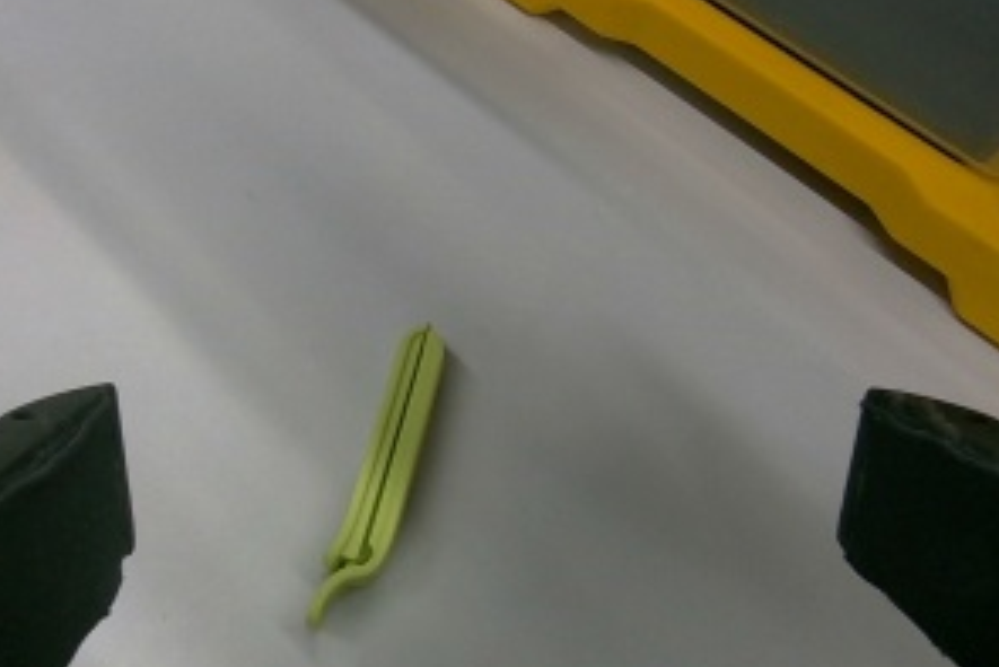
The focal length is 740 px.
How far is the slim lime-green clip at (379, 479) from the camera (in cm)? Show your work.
Real size ~ 1.1 cm
Edge pixels: (359, 472), (410, 490)
Size in pixels = sqrt((410 - 359)**2 + (490 - 472)**2) = 54 px
Distance = focal length * real size / size in pixels = 740 * 1.1 / 54 = 15.1 cm
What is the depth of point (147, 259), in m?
0.182
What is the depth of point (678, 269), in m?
0.186
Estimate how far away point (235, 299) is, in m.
0.178
